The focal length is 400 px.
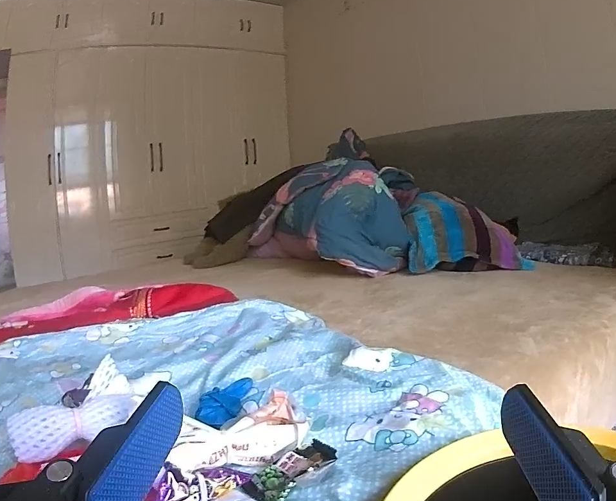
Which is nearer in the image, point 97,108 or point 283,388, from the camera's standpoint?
point 283,388

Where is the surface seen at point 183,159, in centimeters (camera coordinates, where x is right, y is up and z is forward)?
(-97.7, 71.2, 291.5)

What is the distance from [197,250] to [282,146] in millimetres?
1785

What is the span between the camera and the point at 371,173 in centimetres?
131.3

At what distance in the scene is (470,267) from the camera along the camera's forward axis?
3.740 feet

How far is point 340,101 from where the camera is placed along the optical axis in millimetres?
2816

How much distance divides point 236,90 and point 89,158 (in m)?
1.328

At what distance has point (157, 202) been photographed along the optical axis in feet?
9.284

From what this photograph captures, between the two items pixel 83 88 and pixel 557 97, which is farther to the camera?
pixel 83 88

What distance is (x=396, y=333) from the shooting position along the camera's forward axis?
0.684m

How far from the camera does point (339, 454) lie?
0.320 meters

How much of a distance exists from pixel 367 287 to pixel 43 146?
254.2 cm

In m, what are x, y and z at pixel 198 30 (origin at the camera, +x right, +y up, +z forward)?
(-0.946, 1.846, 2.852)

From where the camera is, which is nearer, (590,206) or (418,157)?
(590,206)

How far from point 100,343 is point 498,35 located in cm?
214.2

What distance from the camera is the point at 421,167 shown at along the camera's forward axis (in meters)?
1.969

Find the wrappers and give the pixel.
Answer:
[235,478]

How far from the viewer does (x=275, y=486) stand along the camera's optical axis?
10.92 inches
